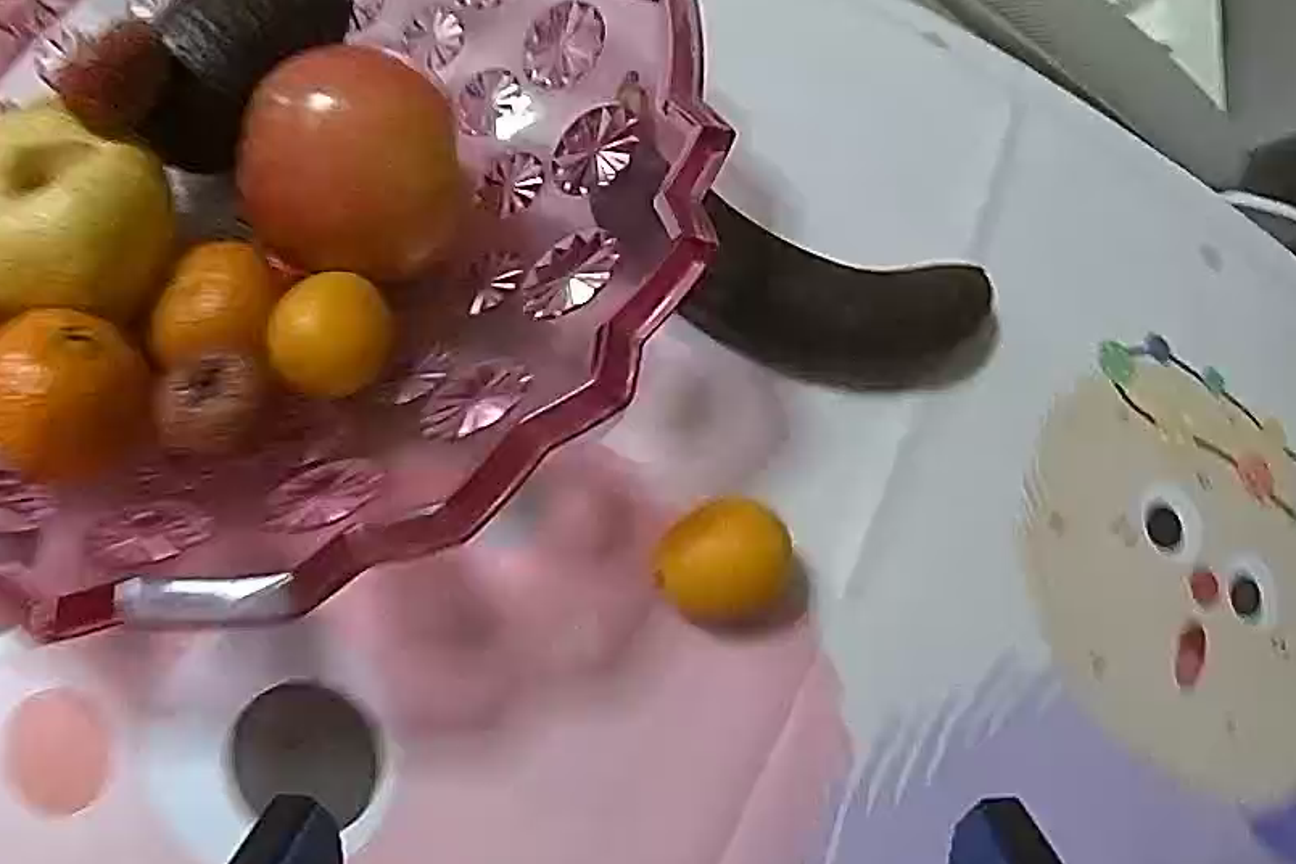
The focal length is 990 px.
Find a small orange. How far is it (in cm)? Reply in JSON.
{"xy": [722, 560], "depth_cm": 25.4}
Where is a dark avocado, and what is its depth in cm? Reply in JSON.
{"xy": [242, 37], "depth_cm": 23.9}
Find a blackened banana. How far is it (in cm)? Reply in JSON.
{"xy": [850, 303], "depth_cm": 28.4}
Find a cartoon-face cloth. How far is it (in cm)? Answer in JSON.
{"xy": [1200, 596], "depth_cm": 31.3}
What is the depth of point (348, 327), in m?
0.237
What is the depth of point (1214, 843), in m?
0.289
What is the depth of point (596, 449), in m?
0.284
